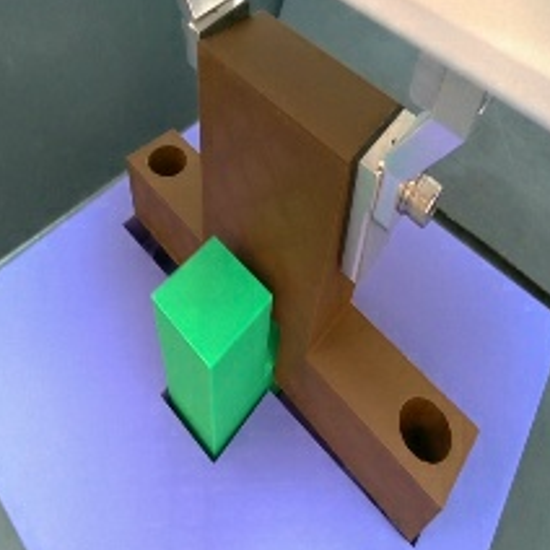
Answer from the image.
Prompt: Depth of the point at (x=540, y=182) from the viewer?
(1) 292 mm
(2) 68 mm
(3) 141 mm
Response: 1

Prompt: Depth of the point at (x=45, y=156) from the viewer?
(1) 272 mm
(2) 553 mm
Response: 1

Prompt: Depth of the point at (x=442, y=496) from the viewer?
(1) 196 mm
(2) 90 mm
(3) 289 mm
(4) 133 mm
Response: 4

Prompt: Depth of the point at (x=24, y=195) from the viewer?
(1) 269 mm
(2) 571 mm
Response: 1

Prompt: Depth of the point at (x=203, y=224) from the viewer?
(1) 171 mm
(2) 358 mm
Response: 1

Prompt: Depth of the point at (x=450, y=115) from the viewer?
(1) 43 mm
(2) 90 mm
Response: 2

